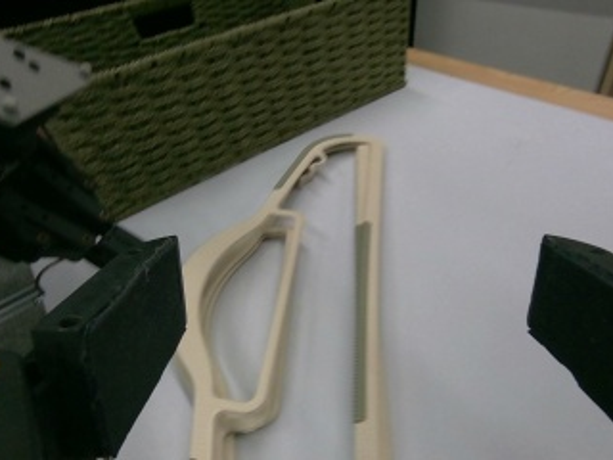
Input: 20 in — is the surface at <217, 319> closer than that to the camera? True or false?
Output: true
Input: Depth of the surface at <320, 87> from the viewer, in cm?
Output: Along the camera's viewing axis, the surface at <320, 87> is 43.6 cm out.
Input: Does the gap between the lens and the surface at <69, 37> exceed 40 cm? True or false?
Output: true
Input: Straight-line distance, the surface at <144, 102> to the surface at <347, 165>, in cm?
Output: The segment joining the surface at <144, 102> and the surface at <347, 165> has a length of 18.3 cm.
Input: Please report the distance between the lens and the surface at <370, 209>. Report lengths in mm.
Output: Measured from the camera, the surface at <370, 209> is 332 mm away.
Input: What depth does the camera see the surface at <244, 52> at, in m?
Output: The surface at <244, 52> has a depth from the camera of 0.369 m.
